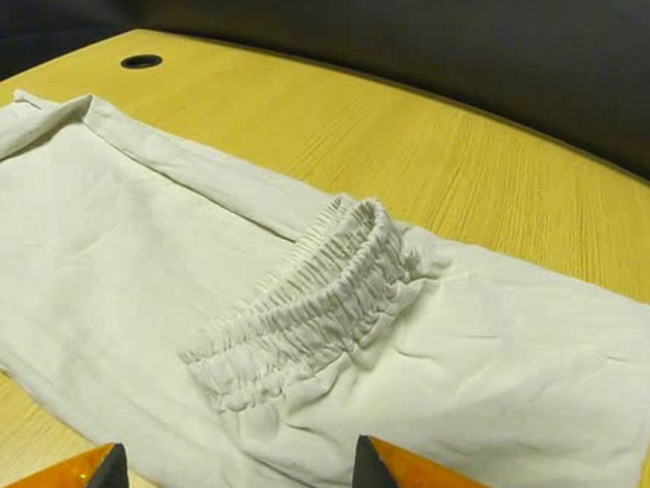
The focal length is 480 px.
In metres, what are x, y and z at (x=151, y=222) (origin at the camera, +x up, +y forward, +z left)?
(0.017, 0.298, 0.116)

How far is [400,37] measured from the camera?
480mm

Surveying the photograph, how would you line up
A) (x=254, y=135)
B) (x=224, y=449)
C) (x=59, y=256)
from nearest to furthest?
(x=224, y=449), (x=59, y=256), (x=254, y=135)

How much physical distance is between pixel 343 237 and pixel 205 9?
48.6cm

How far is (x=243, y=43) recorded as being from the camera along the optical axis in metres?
0.592

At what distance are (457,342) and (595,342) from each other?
0.086 metres

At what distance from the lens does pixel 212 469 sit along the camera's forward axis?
0.174 meters

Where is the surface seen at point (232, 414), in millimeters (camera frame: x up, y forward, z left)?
(-81, 181, 36)

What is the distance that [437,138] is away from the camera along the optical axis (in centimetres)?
45.2

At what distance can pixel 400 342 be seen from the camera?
23.4cm

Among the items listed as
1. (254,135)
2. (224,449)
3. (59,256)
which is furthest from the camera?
(254,135)

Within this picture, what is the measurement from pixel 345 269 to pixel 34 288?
0.188 metres

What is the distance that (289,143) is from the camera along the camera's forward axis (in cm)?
41.0

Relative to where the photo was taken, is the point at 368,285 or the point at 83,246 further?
the point at 83,246

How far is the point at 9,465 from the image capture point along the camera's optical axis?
0.159 metres

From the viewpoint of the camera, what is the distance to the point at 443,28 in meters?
0.451

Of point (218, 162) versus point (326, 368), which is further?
point (218, 162)

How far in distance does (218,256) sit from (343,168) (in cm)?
15.6

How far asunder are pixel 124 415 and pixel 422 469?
13.9 cm

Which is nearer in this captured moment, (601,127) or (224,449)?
(224,449)

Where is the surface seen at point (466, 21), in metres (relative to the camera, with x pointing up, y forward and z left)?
(0.266, 0.434, -0.162)

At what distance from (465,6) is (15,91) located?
510 millimetres

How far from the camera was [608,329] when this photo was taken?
23.6cm
